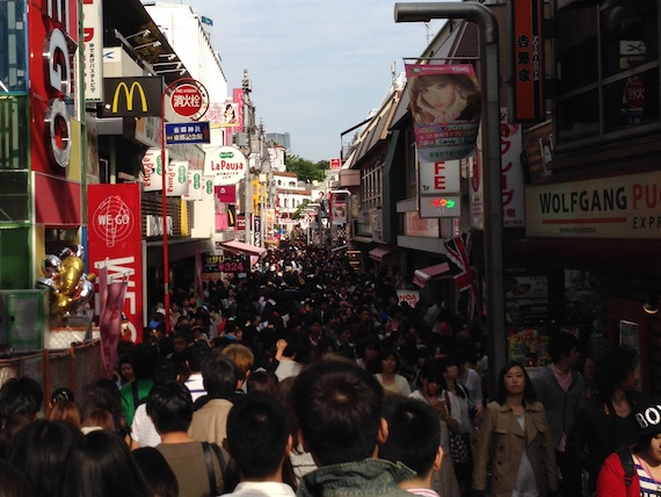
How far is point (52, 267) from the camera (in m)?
14.656
